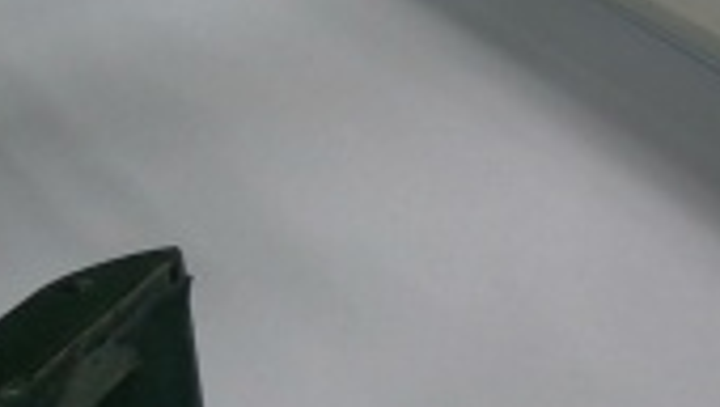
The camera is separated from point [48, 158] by 326 mm.
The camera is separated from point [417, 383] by 232 mm.
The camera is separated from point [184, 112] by 326 mm.
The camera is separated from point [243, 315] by 261 mm.
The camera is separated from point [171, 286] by 83 mm.
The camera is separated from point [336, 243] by 270 mm.
